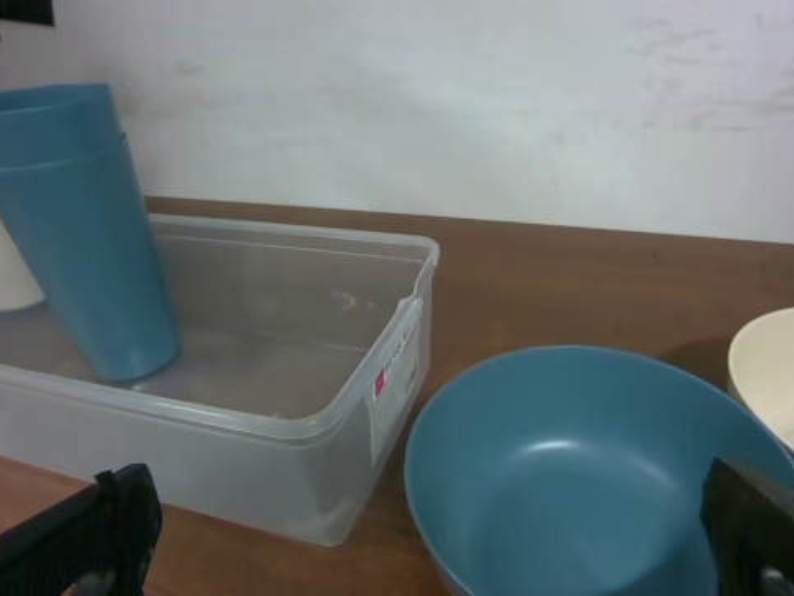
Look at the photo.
When listing objects in order starting from the image's right edge, does the blue cup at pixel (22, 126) come before or after the gripper? Answer: after
After mirroring the image top-to-bottom, on which side of the gripper, left or right, would the blue cup sit? Answer: left
